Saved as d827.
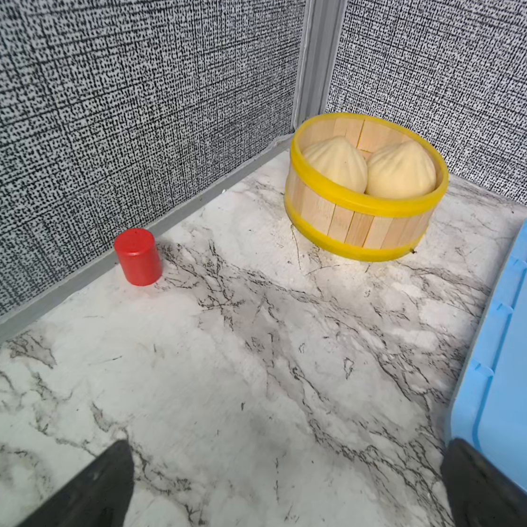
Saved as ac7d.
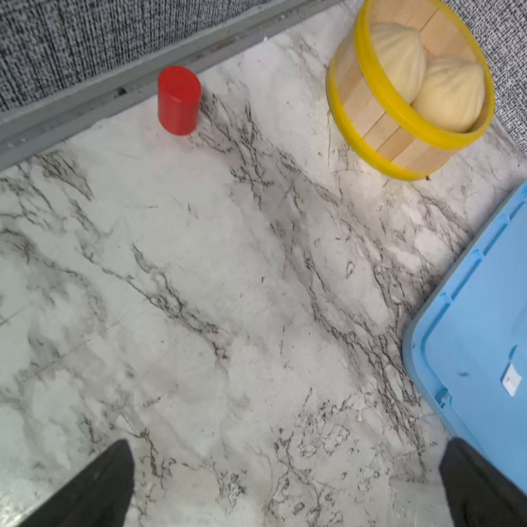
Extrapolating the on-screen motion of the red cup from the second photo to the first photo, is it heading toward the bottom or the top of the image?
the bottom

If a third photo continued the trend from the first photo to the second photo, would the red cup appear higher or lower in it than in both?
higher

